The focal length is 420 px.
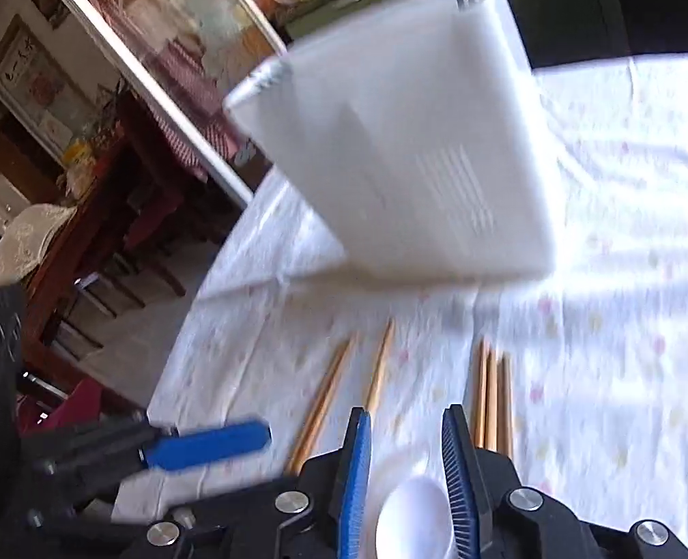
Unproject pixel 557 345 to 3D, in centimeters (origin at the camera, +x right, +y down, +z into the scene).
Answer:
(10.5, 3.1, 18.7)

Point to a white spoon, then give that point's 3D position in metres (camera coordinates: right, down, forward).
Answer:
(407, 536), at (0.027, 0.120, 0.169)

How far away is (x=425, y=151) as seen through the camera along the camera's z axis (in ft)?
0.585

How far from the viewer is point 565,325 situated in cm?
19.0

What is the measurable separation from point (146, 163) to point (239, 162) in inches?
24.90

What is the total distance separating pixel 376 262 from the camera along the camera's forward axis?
269 mm

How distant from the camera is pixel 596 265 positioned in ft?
0.655

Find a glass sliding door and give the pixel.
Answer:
(144,7)

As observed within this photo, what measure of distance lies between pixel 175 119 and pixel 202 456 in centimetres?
107.4

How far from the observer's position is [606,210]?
219 millimetres

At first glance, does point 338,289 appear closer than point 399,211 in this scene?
No

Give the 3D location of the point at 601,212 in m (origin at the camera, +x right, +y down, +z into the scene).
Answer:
(0.155, -0.045, 0.220)

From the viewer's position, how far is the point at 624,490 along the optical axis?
12.8cm

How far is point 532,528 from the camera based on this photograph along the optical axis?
5.7 cm

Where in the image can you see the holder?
(410,158)

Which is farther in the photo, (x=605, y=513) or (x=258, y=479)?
(x=258, y=479)

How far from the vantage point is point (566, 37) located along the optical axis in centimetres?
140.2

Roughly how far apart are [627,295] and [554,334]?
4.5 centimetres

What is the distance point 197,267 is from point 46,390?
1082mm

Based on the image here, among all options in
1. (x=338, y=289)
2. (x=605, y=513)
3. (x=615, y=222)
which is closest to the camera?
(x=605, y=513)
